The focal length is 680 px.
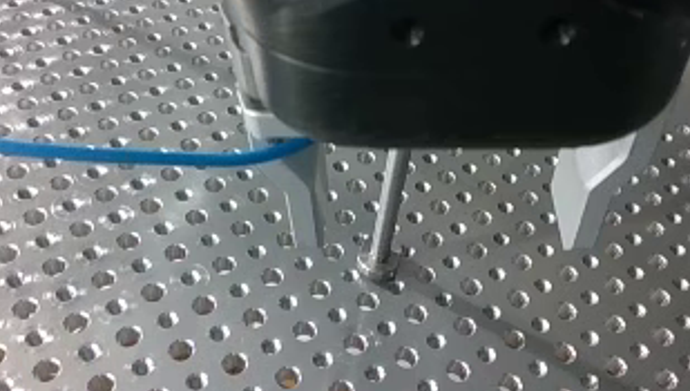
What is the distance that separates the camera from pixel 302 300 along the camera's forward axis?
27.0 centimetres

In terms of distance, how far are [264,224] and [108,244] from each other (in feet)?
0.204

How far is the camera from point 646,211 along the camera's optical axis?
31.8cm

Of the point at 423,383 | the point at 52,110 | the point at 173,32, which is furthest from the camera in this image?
the point at 173,32

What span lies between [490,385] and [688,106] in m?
0.226

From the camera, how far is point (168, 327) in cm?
25.9

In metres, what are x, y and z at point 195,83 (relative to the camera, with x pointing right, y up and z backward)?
(-0.076, 0.057, -0.352)

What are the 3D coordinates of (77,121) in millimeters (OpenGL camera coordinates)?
(-124, 34, -327)

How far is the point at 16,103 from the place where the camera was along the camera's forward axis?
0.332 metres

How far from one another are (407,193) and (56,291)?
150mm

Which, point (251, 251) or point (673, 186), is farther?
point (673, 186)

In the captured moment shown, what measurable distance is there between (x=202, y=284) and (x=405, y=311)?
0.081 metres

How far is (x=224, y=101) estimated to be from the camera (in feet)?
1.133

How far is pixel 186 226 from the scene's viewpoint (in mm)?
290

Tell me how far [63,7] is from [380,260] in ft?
0.785

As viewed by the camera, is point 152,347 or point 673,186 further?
point 673,186

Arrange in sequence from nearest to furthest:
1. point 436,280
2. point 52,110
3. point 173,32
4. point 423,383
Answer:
point 423,383
point 436,280
point 52,110
point 173,32

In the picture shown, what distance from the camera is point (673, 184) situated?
33.3 cm

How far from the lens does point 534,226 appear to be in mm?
305

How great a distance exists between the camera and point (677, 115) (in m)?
0.371

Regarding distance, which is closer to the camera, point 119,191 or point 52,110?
point 119,191

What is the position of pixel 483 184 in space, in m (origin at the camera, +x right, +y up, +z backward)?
(0.066, 0.005, -0.322)

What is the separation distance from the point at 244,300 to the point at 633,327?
0.517 feet
